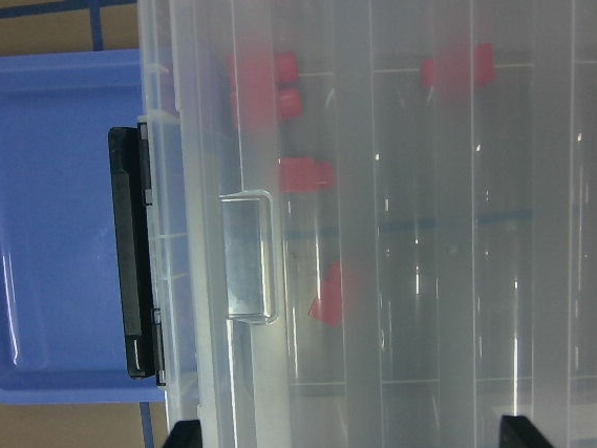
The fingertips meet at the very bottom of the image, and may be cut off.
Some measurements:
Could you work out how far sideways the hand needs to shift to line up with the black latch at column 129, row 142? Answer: left: 13.3cm
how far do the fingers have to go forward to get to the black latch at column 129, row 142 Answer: approximately 17.3cm
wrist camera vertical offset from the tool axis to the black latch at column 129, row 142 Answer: up: 11.2cm
